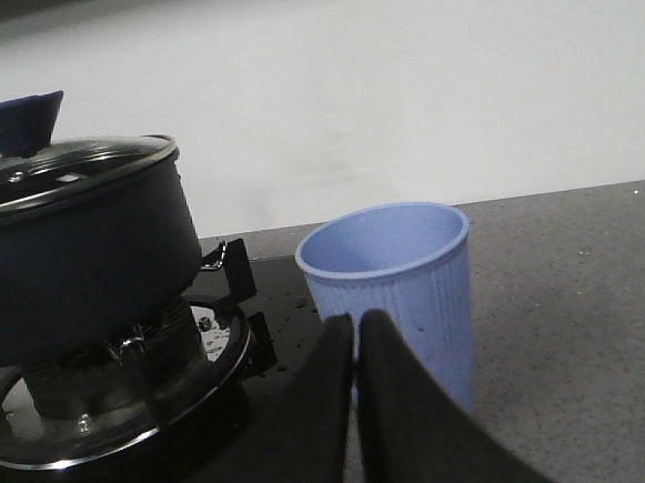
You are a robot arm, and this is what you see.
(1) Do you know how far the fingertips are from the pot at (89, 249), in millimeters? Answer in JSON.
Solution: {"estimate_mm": 211}
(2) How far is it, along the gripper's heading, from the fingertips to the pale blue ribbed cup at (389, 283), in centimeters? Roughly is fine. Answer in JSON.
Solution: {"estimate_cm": 9}
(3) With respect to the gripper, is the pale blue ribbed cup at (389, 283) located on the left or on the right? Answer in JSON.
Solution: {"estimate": "right"}
